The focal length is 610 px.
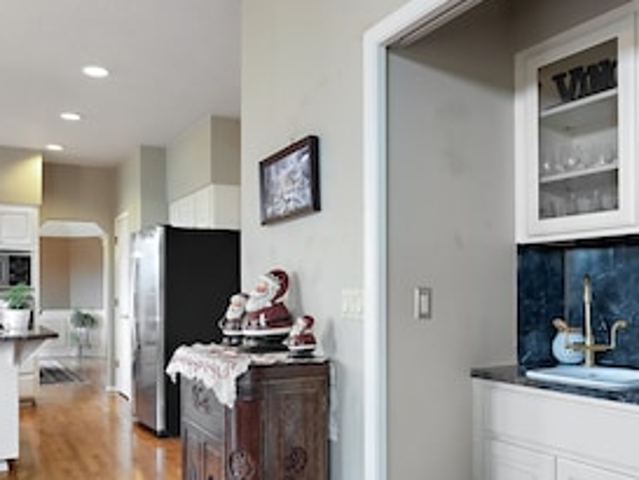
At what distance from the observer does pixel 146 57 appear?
13.6ft

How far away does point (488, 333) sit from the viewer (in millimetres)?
2392

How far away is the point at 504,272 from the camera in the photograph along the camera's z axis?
2470mm

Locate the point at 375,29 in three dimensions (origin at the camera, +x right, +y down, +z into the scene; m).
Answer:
(0.19, -0.73, 2.22)

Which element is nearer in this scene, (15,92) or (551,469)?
(551,469)

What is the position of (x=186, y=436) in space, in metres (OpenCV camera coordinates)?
(-0.61, 0.90, 2.68)

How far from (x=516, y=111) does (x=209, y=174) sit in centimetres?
353

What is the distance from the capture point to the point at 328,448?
2336 millimetres

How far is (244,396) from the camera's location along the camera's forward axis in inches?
85.8

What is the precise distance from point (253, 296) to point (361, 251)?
575 millimetres

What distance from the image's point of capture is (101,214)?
7673 millimetres

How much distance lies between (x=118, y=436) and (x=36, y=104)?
285cm

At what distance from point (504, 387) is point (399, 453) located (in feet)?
1.49

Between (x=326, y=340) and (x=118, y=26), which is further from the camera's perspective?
(x=118, y=26)

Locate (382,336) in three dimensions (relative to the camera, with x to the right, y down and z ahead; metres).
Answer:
(0.22, 0.34, 2.12)

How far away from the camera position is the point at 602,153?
2.32 metres

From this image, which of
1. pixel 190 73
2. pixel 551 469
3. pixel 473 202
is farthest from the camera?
pixel 190 73

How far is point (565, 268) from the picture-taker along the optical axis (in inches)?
105

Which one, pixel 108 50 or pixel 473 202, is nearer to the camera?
pixel 473 202

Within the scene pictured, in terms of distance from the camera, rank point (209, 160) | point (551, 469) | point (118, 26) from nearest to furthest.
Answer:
point (551, 469) < point (118, 26) < point (209, 160)

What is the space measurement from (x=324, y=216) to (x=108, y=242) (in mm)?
5930

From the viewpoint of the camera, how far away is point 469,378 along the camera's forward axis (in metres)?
2.33

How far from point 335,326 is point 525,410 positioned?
0.75 metres
